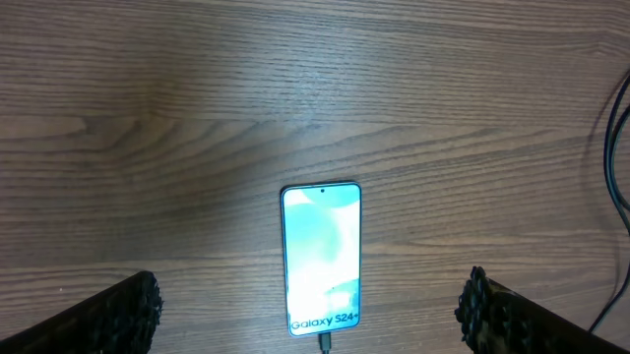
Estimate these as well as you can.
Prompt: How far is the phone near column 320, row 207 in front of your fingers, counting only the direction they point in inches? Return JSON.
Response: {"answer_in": 7.1}

